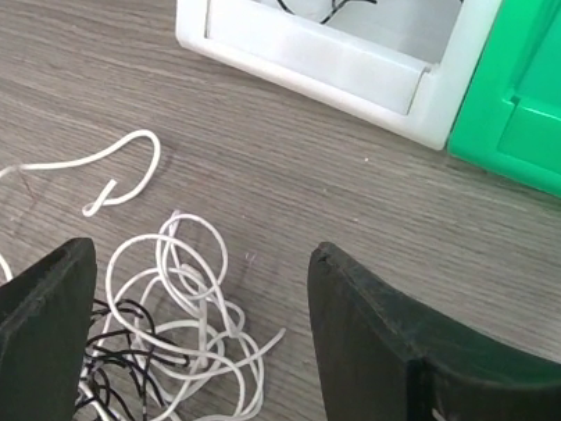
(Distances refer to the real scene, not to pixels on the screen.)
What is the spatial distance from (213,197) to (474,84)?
116 millimetres

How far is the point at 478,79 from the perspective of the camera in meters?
0.20

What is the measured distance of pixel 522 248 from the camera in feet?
0.77

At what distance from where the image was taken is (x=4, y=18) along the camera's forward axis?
12.45 inches

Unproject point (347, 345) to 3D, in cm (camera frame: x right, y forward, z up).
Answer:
(1.2, 11.2, -2.4)

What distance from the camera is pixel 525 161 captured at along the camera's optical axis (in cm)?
20.7

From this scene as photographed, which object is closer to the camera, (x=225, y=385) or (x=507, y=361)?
(x=507, y=361)

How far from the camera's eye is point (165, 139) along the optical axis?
10.83 inches

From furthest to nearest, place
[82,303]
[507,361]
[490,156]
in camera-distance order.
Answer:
1. [490,156]
2. [82,303]
3. [507,361]

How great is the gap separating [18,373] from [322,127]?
0.19 meters

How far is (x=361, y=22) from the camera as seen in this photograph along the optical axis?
0.27 metres

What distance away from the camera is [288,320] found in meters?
0.24

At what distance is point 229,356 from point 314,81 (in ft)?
0.37

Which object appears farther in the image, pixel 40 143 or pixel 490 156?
pixel 40 143

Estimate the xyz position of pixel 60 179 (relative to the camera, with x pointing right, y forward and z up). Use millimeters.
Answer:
(-107, 280, 15)

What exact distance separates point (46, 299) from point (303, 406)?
0.15 metres

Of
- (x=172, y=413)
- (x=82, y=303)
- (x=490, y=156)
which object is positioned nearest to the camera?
(x=82, y=303)

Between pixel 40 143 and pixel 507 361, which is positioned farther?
pixel 40 143

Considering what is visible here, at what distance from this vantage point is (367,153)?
25.5cm

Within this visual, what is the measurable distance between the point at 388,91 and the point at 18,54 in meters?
0.20

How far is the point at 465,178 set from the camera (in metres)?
0.24

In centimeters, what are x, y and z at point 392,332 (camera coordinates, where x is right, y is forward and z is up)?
(1.6, 9.1, -1.8)

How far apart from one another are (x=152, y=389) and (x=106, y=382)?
19mm
